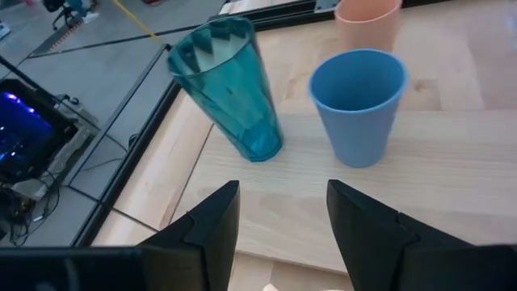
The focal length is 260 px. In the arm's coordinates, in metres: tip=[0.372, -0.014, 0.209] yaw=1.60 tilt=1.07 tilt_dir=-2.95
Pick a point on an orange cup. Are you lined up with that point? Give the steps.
Orange cup: at (370, 33)
Where the gripper would land if it went straight down: (325, 285)
Offset right in the picture ≈ 0.104 m
Offset up in the picture ≈ 0.256 m
Picture right, in the arm's axes = (cos(yaw), sin(yaw)) = (cos(1.60), sin(1.60)) = (-0.029, 1.000)
Picture up, in the arm's axes = (-sin(yaw), cos(yaw)) = (-1.000, -0.029)
Move = offset right * picture right + offset up * picture up = 0.104 * (-0.029, 1.000) + 0.256 * (-1.000, -0.029) = (-0.259, 0.097) m
Goal = tip + move = (0.372, -0.014) + (-0.259, 0.097) = (0.113, 0.083) m
Length of the move = sqrt((-0.259)^2 + 0.097^2) = 0.277 m
Lined up (within 0.02 m)? 0.277 >= 0.02, so no
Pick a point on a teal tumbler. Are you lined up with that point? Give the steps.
Teal tumbler: at (227, 45)
Where the gripper would land if it went straight down: (325, 285)
Offset right in the picture ≈ -0.057 m
Offset up in the picture ≈ 0.208 m
Picture right, in the arm's axes = (cos(yaw), sin(yaw)) = (cos(1.60), sin(1.60)) = (-0.029, 1.000)
Picture up, in the arm's axes = (-sin(yaw), cos(yaw)) = (-1.000, -0.029)
Move = offset right * picture right + offset up * picture up = -0.057 * (-0.029, 1.000) + 0.208 * (-1.000, -0.029) = (-0.206, -0.063) m
Goal = tip + move = (0.372, -0.014) + (-0.206, -0.063) = (0.166, -0.077) m
Length of the move = sqrt((-0.206)^2 + (-0.063)^2) = 0.215 m
Lined up (within 0.02 m)? 0.215 >= 0.02, so no
